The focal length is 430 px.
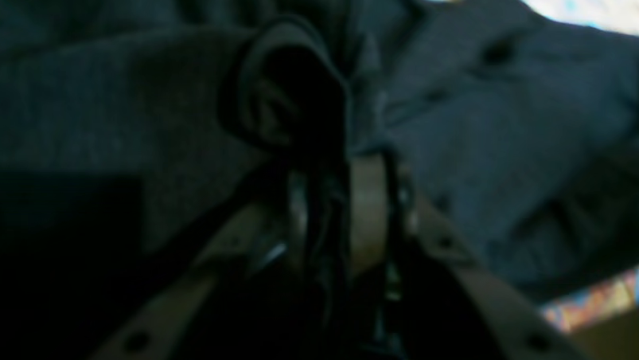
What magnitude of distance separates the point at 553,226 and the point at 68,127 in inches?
8.11

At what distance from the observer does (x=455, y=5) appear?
0.598 ft

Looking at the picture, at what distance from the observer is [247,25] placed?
14.1 centimetres

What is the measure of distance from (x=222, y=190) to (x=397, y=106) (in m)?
0.074

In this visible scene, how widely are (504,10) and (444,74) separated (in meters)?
0.052

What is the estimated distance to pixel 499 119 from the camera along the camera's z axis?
0.616 ft

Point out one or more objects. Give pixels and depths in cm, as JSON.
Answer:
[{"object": "t-shirt", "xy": [546, 119], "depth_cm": 19.9}]

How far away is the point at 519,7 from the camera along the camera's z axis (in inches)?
7.90

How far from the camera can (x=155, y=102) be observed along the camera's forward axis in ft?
0.427

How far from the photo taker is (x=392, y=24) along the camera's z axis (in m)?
0.167

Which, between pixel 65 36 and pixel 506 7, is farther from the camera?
pixel 506 7

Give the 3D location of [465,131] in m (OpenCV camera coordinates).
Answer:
(0.062, -0.020, 0.180)

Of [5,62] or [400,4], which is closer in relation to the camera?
[5,62]

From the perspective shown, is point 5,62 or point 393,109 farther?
point 393,109

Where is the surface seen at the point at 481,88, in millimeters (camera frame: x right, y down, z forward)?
(70, -39, 185)

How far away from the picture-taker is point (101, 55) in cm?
12.5

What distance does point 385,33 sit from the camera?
165mm
